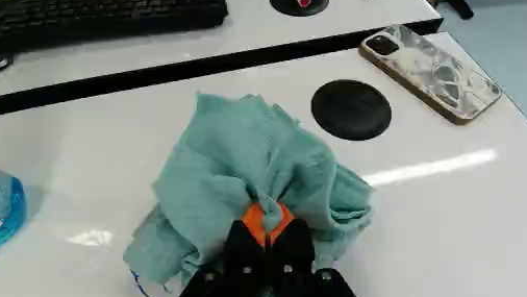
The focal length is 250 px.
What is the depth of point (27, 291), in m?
0.197
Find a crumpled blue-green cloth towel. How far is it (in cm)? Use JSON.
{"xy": [236, 155], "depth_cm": 15.2}
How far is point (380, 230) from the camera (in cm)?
21.9
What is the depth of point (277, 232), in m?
0.134
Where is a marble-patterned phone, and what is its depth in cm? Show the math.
Location: (433, 76)
Opposite edges: (380, 31), (485, 110)
Apparent size = √((485 − 380)² + (110 − 31)²) = 131 px
Real size ≈ 16.0 cm
Distance = focal length × real size / apparent size = 250 × 16.0 / 131 = 30.5 cm
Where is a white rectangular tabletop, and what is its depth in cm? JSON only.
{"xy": [433, 266], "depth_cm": 20.5}
